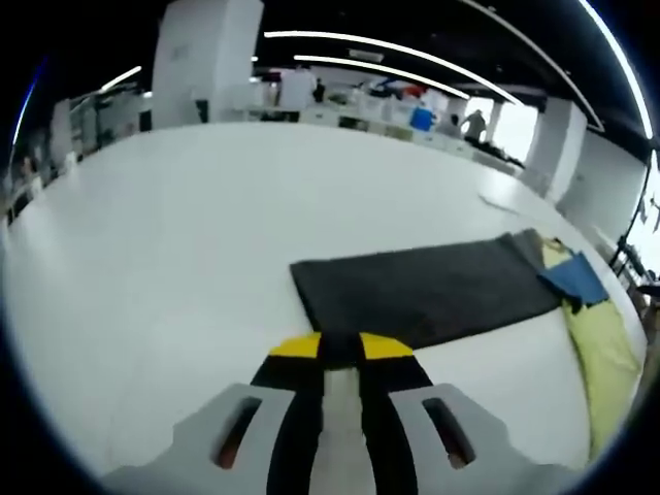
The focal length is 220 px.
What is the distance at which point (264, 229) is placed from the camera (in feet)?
0.681

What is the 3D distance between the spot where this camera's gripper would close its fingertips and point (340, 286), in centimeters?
3.8

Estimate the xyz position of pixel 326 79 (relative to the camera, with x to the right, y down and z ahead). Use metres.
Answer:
(-0.329, -4.506, 4.817)

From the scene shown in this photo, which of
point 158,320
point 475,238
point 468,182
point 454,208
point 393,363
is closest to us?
point 393,363

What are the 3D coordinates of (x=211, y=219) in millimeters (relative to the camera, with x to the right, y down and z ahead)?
(-138, -27, 210)

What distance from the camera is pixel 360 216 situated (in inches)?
9.99

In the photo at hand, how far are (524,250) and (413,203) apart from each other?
204 mm

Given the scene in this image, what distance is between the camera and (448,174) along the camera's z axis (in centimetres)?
51.4

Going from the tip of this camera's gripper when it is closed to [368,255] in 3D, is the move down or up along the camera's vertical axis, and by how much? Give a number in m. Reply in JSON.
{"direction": "up", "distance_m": 0.040}

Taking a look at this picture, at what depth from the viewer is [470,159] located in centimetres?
215.2

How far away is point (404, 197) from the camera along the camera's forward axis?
1.060 ft

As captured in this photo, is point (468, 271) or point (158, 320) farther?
point (468, 271)

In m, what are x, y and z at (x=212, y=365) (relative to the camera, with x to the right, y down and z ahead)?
(-0.072, 0.070, 0.097)

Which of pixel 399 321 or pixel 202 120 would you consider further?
pixel 202 120

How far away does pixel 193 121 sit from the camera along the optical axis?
1.198 meters

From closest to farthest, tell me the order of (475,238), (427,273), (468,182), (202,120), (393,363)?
(393,363) < (427,273) < (475,238) < (468,182) < (202,120)

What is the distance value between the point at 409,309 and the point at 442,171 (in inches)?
20.38

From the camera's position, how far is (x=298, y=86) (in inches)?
68.88

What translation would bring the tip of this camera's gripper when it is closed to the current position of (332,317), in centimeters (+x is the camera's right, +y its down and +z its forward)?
(-0.1, -0.4, 1.0)

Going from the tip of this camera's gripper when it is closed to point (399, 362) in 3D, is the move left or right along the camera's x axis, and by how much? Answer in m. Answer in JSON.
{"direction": "right", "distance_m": 0.029}

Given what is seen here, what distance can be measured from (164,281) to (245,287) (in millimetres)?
75

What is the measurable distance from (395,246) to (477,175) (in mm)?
643

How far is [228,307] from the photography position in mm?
131

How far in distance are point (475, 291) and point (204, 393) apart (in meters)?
0.223

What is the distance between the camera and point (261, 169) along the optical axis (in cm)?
34.6

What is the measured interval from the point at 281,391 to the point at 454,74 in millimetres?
6468

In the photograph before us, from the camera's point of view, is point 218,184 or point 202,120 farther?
point 202,120
